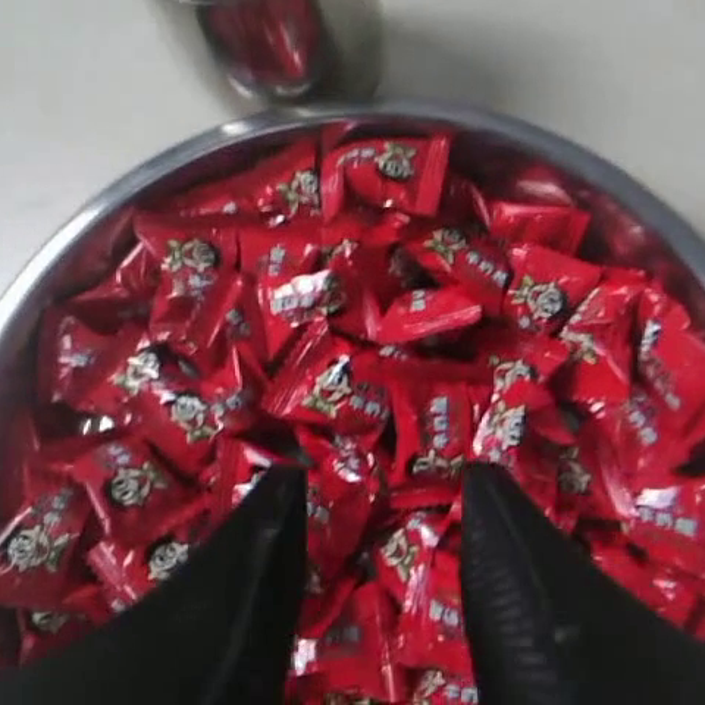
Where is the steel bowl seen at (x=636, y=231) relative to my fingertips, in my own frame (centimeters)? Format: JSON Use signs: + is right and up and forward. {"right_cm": 7.2, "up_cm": 2.4, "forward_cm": 10.0}
